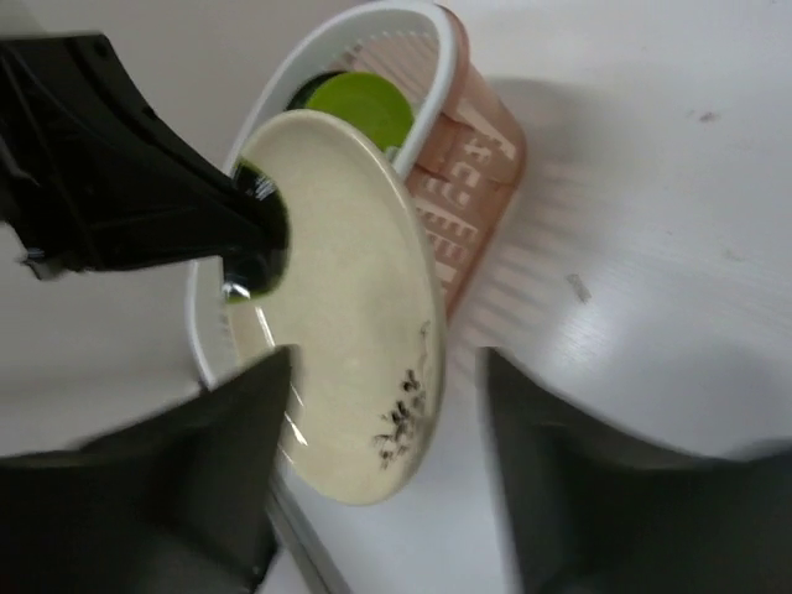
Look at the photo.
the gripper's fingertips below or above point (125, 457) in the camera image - Above.
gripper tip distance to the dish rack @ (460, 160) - 12 in.
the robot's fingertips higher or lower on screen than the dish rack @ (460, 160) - Lower.
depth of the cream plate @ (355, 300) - 7 in.
